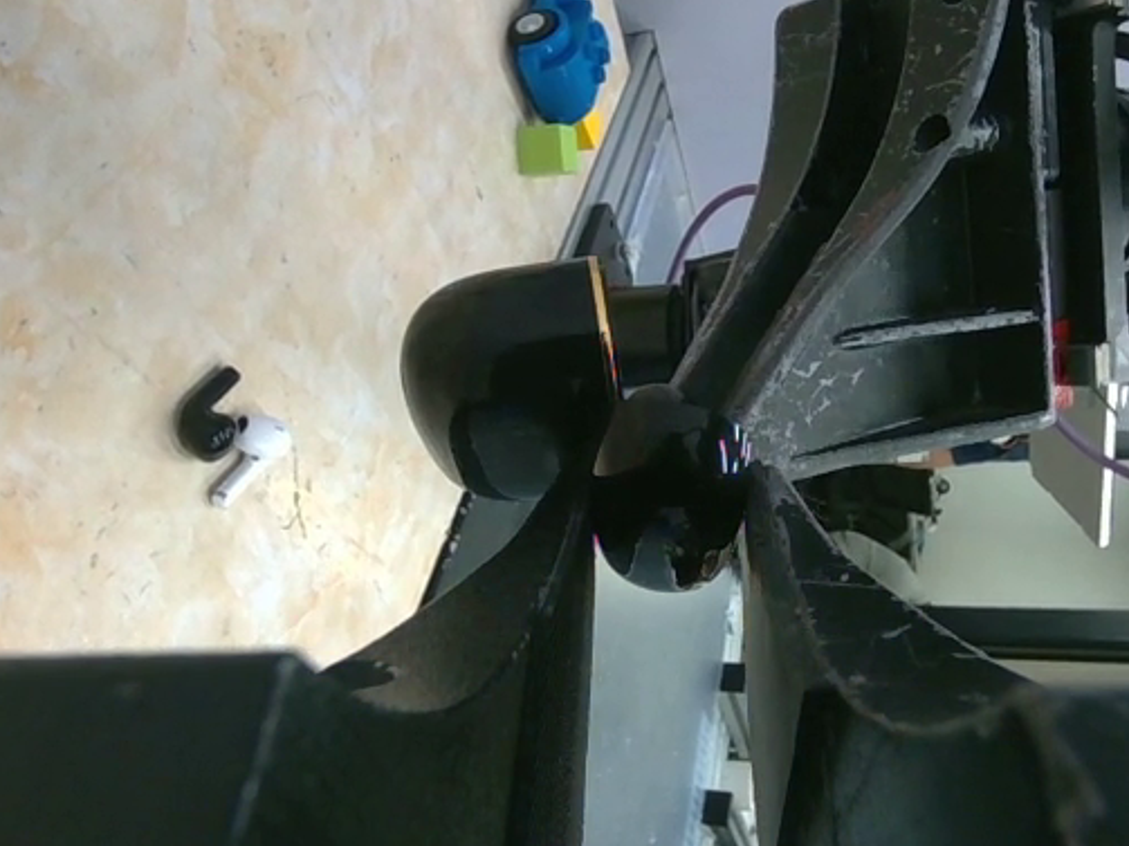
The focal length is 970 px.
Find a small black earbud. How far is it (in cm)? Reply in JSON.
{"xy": [205, 429], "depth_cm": 27.9}
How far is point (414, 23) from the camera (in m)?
0.418
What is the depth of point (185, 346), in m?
0.283
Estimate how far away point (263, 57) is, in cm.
32.0
